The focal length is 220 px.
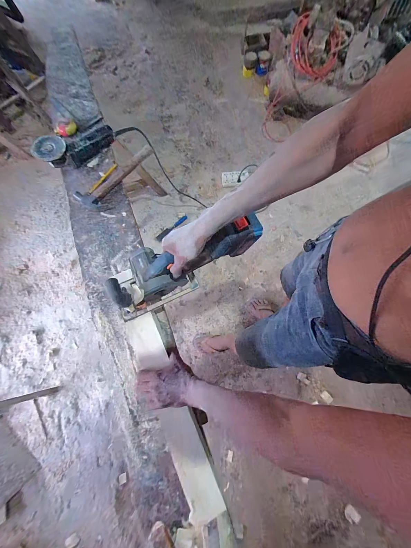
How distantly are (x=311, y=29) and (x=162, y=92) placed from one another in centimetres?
109.1

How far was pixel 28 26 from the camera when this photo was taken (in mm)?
1753

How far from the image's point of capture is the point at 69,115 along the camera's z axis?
0.89 meters

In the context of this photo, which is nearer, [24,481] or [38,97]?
[24,481]

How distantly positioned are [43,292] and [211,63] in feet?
7.30

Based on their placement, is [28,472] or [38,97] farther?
[38,97]

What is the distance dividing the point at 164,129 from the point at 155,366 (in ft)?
5.83

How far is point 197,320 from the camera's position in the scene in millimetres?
1360

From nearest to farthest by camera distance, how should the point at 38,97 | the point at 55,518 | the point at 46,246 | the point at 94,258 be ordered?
the point at 94,258
the point at 55,518
the point at 46,246
the point at 38,97

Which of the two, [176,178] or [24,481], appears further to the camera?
[176,178]

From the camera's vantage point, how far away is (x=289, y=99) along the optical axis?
1567 mm

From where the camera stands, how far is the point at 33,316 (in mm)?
1369

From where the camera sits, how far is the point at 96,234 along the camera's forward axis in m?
0.77

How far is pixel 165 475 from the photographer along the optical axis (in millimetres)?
587

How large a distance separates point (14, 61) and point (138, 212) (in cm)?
144.7

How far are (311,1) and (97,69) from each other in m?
1.79

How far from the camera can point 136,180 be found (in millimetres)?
1442

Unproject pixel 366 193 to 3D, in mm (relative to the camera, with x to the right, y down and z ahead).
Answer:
(905, -451, 1261)

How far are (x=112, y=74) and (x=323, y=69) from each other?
162.3 cm

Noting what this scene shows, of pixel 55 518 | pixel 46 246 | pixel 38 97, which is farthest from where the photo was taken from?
pixel 38 97

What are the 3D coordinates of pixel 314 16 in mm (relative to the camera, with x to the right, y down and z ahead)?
(626, -1473, 1286)

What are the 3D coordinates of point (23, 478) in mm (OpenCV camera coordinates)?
(-898, 1007, 1107)

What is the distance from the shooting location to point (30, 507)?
3.561 feet
